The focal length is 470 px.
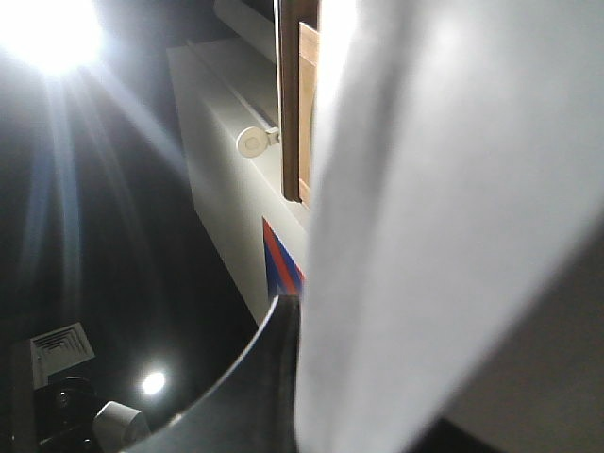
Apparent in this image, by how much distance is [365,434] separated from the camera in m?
0.06

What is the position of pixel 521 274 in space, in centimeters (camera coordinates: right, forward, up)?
(3.0, 6.5, -0.9)

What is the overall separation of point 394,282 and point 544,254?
0.02m

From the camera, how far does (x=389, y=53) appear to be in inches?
2.77

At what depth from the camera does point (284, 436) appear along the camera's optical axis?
0.199 feet

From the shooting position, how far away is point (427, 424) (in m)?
0.06

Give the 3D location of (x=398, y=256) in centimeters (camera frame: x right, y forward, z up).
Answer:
(1.3, 6.5, -0.6)

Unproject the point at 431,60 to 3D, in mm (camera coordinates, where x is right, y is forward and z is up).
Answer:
(17, 62, 20)

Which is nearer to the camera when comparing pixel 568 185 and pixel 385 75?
pixel 568 185

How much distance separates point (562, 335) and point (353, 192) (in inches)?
2.03

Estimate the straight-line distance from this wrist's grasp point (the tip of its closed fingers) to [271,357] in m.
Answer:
0.04

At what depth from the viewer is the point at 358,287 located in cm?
7.1

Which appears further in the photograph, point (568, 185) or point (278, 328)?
point (278, 328)

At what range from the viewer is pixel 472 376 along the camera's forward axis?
90 millimetres

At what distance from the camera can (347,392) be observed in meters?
0.08

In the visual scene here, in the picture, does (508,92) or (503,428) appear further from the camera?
(503,428)

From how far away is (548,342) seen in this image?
0.282 feet

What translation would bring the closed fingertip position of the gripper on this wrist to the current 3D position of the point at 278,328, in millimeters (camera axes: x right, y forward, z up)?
(-5, -24, 5)

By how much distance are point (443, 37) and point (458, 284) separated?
3.2cm

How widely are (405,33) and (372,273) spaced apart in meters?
0.04

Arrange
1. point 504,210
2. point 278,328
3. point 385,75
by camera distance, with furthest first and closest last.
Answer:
point 278,328 > point 385,75 > point 504,210

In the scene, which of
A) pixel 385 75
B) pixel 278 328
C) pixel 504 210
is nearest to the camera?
pixel 504 210

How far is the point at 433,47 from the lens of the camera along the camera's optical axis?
0.208 ft
